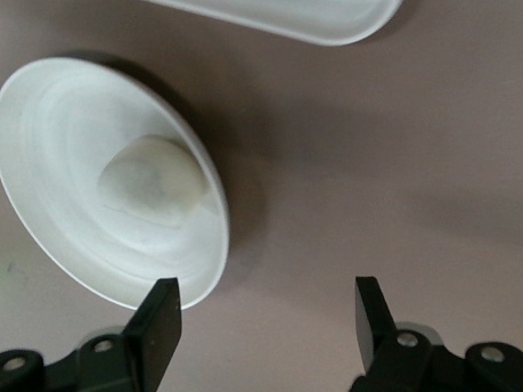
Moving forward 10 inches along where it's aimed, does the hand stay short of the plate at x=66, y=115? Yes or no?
No
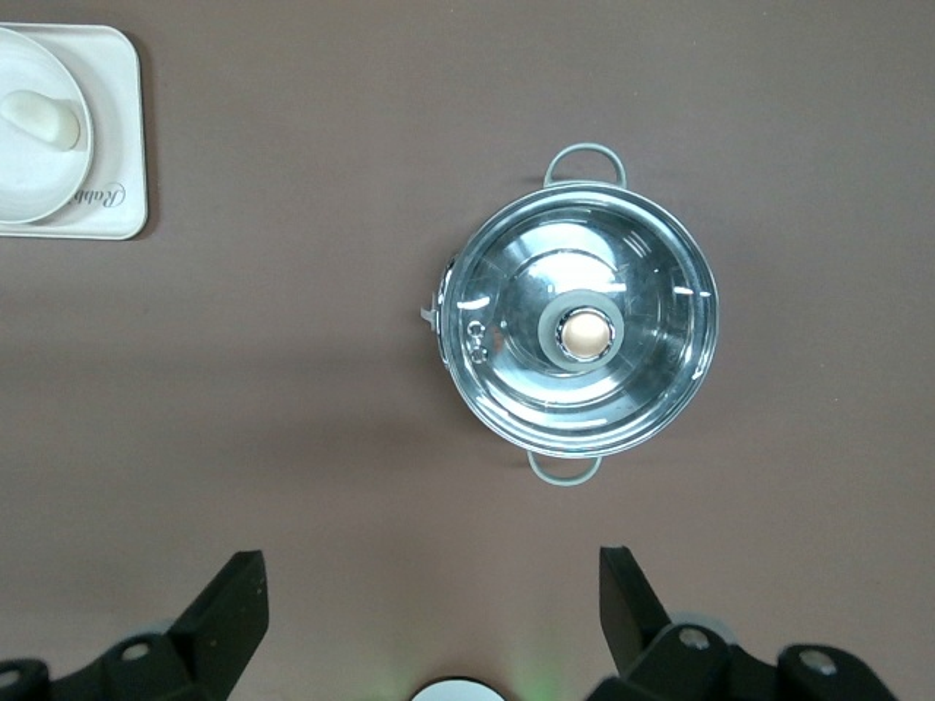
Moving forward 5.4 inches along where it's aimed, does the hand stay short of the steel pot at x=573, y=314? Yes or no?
Yes
